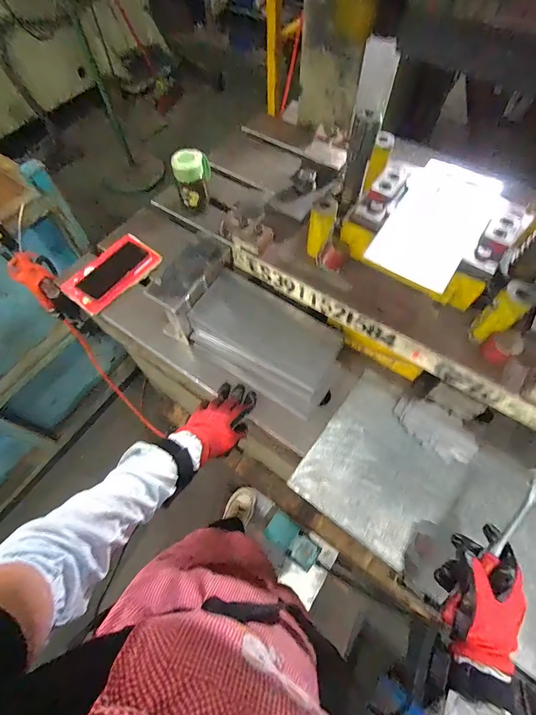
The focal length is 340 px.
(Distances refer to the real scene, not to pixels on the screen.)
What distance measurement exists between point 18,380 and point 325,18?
4.373ft

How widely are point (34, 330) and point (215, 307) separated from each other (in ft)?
2.715

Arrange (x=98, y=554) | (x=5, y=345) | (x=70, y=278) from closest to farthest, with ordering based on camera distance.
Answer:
(x=98, y=554) < (x=70, y=278) < (x=5, y=345)

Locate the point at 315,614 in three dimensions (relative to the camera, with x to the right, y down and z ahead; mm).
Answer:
(167, 896, 1189)

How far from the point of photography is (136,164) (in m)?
2.373

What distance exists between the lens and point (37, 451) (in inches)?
54.96

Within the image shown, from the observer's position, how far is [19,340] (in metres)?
1.090

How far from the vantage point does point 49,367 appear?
1201mm

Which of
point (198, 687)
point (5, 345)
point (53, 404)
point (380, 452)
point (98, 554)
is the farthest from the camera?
point (53, 404)

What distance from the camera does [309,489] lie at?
55.0 centimetres

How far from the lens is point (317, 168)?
67.5 cm

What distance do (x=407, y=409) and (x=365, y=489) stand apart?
0.508ft

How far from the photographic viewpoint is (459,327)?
53.9 centimetres

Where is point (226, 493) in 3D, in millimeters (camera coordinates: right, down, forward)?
(-158, 516, 1291)

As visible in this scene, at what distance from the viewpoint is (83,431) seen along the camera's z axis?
157.6 centimetres

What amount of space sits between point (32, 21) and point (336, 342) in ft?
7.771

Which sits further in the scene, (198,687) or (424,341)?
(424,341)

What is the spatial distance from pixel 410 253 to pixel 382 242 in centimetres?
4.3

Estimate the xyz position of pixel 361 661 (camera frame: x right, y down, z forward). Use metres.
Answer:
(0.344, 1.116, 1.251)

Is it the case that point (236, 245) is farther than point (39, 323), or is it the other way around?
point (39, 323)

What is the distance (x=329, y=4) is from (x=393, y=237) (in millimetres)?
666

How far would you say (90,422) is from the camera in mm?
1590

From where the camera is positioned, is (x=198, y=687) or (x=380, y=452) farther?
(x=380, y=452)
